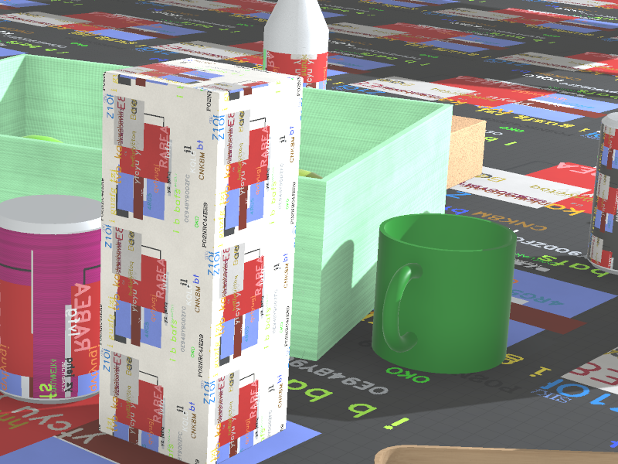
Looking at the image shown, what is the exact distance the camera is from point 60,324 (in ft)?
2.80

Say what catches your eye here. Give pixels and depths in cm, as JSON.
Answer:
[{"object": "mug", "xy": [443, 292], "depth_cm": 93.5}, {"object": "can", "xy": [49, 298], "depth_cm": 84.7}]

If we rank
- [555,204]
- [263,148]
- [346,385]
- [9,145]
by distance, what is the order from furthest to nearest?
[555,204], [9,145], [346,385], [263,148]

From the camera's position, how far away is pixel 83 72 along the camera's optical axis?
1.30 metres

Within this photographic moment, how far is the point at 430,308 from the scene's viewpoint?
3.080 feet

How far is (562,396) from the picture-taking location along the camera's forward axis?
3.025ft

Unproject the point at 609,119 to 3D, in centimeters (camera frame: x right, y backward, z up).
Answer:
(23.6, -116.3, 8.9)

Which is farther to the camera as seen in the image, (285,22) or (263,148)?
(285,22)

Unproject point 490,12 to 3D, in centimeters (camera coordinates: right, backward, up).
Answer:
(33.6, -273.9, 40.6)

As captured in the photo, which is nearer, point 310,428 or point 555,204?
point 310,428

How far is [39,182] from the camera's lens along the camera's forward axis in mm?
1001

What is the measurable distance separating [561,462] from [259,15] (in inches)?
72.27

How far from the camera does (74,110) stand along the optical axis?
1.32 m

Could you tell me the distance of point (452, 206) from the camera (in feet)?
4.45

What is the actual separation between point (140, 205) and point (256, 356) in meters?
0.11

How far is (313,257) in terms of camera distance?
94.2cm

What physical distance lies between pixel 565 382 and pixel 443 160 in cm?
29.7

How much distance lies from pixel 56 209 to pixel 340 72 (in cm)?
119.4
